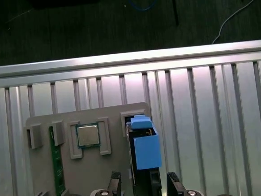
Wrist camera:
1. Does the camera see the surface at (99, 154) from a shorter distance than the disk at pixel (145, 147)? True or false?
false
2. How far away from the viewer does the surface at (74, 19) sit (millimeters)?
1132 mm or so.
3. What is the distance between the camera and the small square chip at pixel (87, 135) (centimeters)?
Its depth is about 28.0 cm.
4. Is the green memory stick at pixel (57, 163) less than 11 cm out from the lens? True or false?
false
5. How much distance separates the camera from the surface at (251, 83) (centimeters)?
It's 30.8 cm away.
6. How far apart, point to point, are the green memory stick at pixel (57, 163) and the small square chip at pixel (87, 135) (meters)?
Somewhere around 0.063 m.
